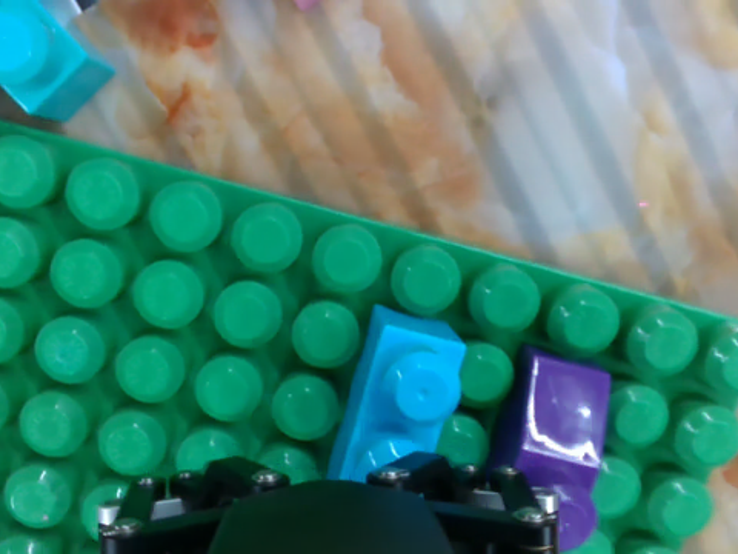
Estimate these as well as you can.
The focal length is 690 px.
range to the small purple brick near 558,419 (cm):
26.5
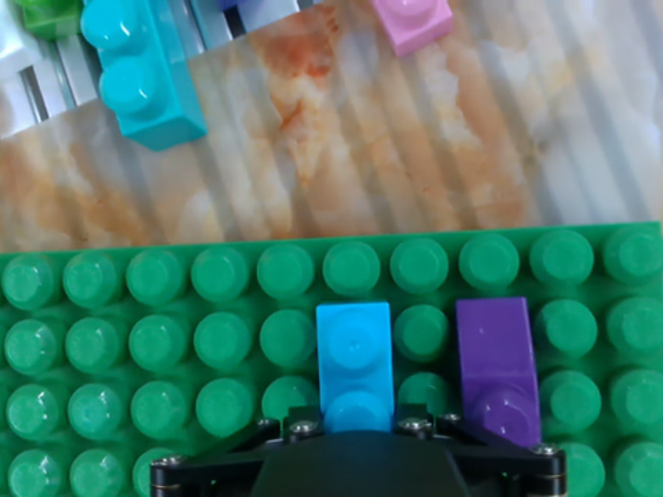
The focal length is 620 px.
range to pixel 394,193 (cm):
32.8
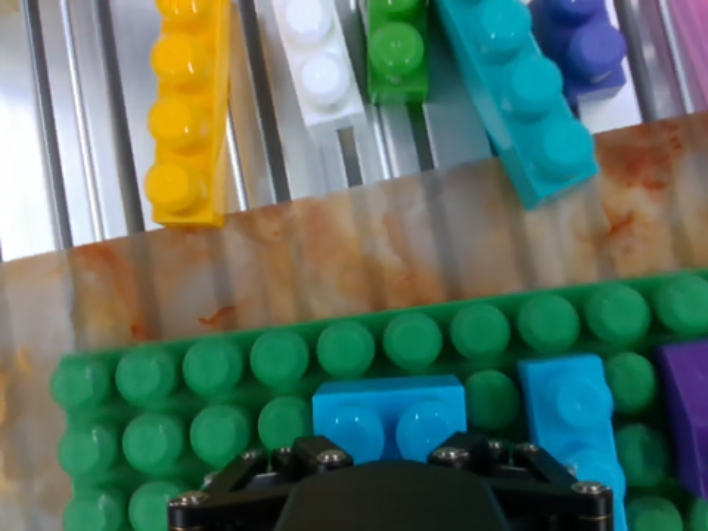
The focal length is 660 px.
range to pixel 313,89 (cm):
32.9
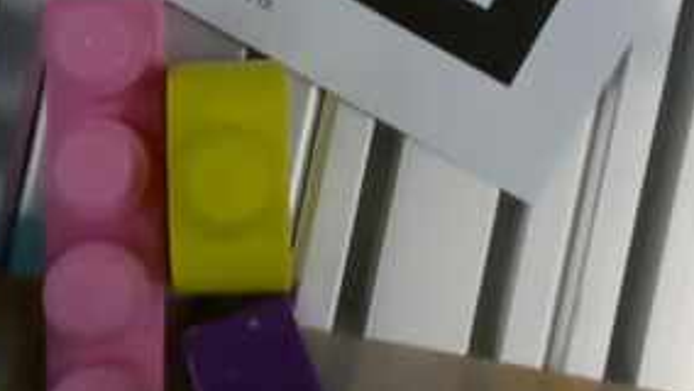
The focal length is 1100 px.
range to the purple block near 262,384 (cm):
28.5
